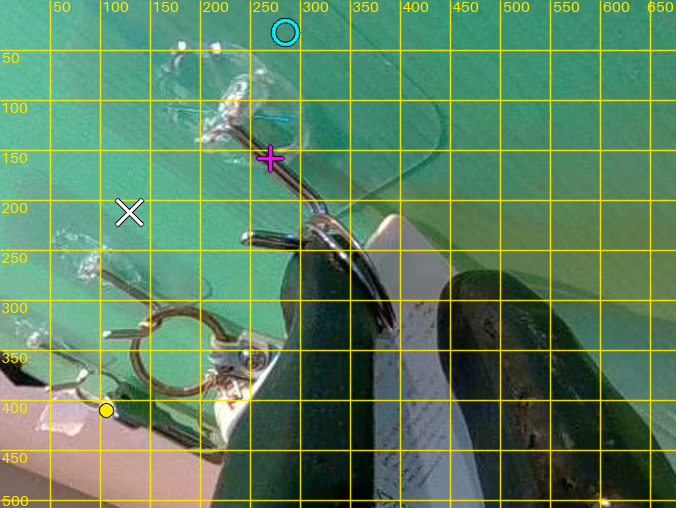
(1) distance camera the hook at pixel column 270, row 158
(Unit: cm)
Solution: 10.5
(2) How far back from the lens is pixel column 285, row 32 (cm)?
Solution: 8.9
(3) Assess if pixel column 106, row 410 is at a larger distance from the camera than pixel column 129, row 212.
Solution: yes
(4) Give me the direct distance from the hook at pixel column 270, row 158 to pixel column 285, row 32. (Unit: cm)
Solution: 2.3
